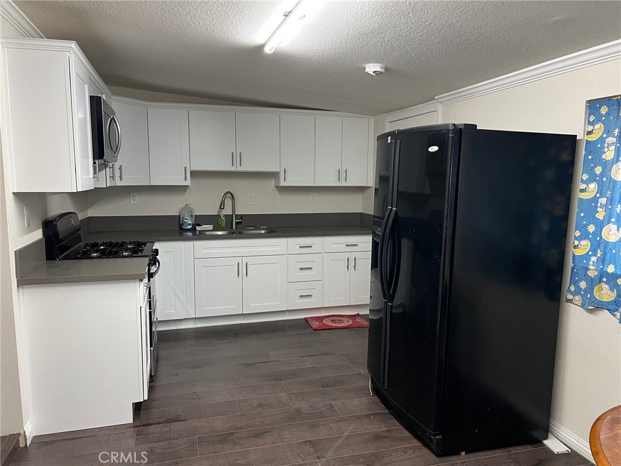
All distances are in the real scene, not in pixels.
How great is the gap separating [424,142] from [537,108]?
2.88 feet

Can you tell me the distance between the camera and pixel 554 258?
238cm

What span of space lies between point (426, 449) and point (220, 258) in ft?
8.04

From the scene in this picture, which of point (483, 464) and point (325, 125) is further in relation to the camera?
point (325, 125)

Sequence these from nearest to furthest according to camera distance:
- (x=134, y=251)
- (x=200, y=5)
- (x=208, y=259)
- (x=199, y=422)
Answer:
(x=200, y=5) < (x=199, y=422) < (x=134, y=251) < (x=208, y=259)

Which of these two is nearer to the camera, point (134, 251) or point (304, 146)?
point (134, 251)

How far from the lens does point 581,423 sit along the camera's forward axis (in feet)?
7.86

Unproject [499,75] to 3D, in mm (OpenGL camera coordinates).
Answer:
(1193, 994, -2830)

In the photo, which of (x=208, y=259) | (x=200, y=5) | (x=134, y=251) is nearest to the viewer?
(x=200, y=5)

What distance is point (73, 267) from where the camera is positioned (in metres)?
2.58

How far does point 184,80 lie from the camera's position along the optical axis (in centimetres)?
376

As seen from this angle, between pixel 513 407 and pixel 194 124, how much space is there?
136 inches

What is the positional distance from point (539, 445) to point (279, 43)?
2.63 m

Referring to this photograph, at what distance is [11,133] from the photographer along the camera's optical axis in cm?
223

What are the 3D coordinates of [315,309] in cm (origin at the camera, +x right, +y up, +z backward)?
(5, -78, -457)

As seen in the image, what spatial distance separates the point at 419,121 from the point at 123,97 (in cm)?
262

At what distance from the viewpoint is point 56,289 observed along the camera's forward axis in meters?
2.39

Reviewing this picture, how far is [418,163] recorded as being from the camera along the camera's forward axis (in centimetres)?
233

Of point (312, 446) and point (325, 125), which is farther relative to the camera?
point (325, 125)

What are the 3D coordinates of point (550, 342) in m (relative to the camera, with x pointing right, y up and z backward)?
(1.31, -0.60, -2.44)

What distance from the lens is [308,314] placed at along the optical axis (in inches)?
180

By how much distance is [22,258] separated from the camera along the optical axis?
2.37 m

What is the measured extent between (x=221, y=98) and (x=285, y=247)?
1647mm
